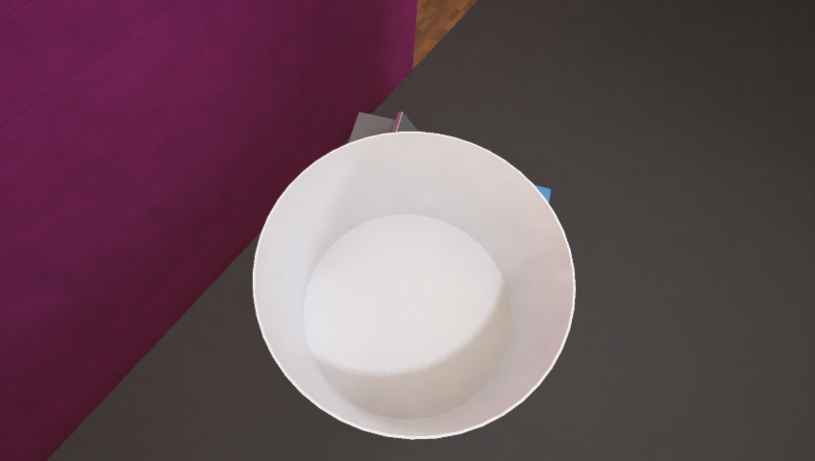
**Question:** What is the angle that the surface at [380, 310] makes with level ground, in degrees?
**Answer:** ~0 deg

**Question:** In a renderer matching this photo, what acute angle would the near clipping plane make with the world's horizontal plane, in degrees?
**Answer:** ~25 deg

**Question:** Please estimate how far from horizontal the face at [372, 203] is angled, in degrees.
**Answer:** ~83 deg

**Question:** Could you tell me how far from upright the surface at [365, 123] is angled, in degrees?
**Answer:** ~90 deg

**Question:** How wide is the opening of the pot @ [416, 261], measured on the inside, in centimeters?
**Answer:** ~24.1 cm

